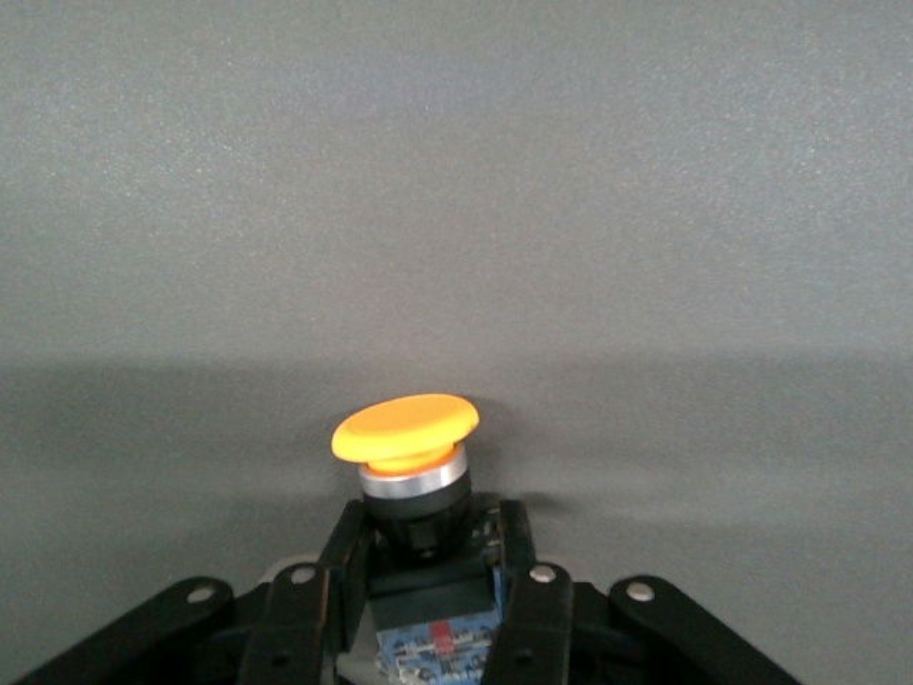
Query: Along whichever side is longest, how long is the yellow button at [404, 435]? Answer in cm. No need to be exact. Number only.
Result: 4
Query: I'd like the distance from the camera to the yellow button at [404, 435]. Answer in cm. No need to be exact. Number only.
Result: 14
